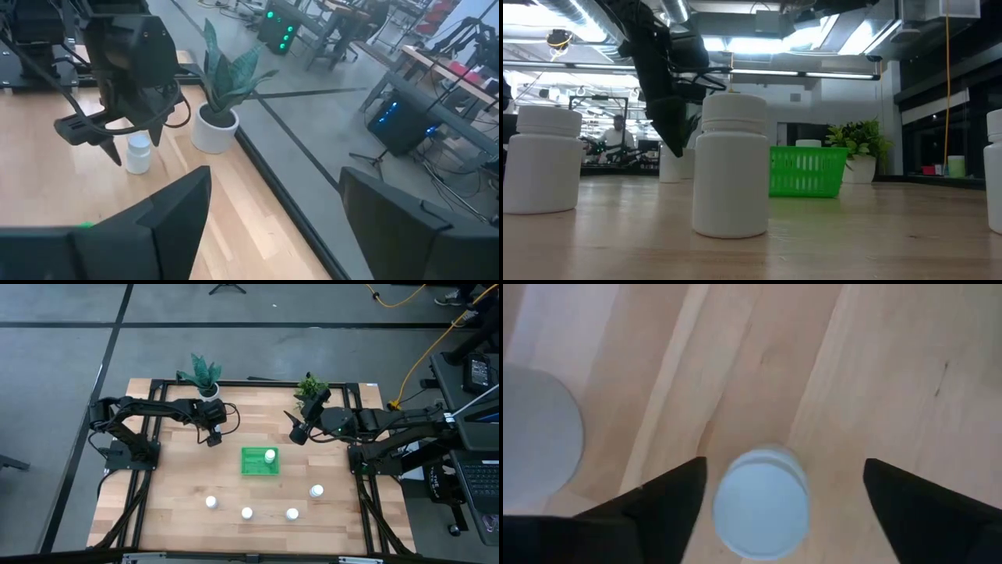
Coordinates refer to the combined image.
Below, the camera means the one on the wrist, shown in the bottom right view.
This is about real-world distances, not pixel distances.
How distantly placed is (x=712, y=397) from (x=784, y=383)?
0.046 metres

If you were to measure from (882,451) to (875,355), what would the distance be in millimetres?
58

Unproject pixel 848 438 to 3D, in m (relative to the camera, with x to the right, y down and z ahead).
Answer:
(0.057, 0.007, 0.153)

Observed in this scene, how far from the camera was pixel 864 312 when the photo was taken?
15.3cm

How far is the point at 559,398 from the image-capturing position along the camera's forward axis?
0.164m

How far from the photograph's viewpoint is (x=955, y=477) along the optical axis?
147mm

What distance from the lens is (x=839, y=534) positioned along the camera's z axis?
15.4 cm

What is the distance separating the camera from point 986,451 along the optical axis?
0.477 feet

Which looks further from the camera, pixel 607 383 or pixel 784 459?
pixel 607 383

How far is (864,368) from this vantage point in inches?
6.01

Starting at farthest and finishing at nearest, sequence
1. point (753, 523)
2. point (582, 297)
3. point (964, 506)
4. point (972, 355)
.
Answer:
point (582, 297) → point (972, 355) → point (753, 523) → point (964, 506)

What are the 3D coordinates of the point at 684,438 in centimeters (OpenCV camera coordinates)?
(-4.6, 0.8, 16.3)

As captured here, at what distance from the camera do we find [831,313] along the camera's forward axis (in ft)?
0.508

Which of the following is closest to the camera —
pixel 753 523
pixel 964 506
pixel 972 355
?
pixel 964 506

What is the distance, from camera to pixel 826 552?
154 mm

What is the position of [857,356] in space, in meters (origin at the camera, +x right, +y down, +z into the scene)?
(0.063, -0.043, 0.153)

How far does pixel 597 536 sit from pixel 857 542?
0.489 ft

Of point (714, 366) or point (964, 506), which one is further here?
point (714, 366)

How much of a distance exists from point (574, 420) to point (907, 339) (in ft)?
0.721

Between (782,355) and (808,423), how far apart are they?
0.045 m

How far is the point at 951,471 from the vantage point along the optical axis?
14.7 cm

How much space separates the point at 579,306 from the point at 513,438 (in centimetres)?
9.7

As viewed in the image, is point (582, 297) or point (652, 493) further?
point (582, 297)
